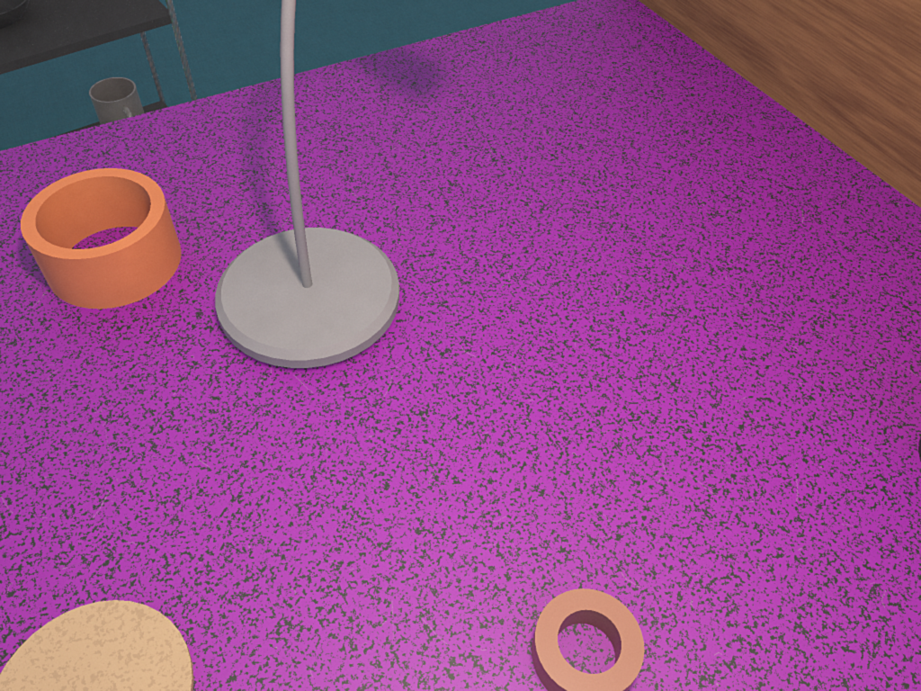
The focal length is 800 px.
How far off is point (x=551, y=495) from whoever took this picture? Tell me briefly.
Depth: 47.4 cm.
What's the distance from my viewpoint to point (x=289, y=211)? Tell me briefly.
Somewhere near 62.9 cm.
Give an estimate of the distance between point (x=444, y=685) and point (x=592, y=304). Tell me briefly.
28.2 cm
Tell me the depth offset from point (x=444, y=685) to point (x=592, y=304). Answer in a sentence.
That's about 17.0 cm.
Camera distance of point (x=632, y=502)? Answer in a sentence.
The camera is 47.2 cm from point (x=632, y=502).
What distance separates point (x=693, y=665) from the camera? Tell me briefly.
Maybe 41.3 cm.
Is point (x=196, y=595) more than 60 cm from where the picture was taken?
No.
